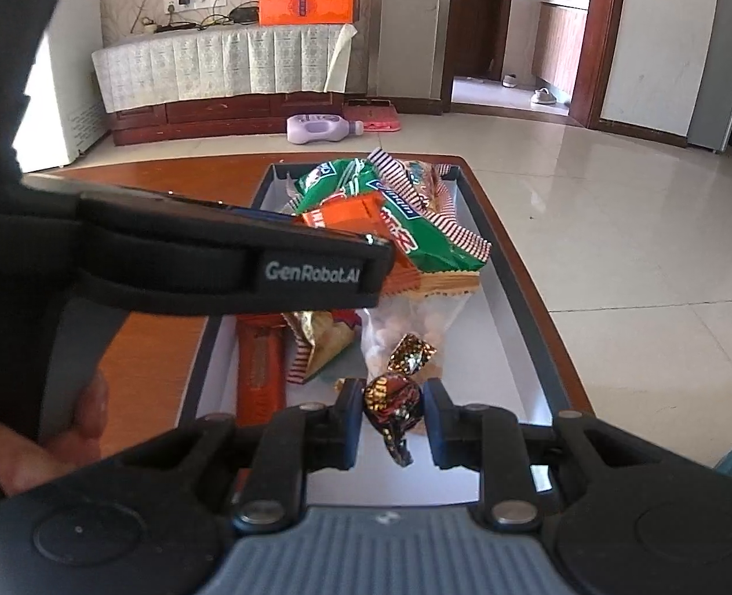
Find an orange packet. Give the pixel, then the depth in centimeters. (348,217), 21 cm
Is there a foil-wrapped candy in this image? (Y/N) Y
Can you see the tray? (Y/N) Y
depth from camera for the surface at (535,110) Around 246 cm
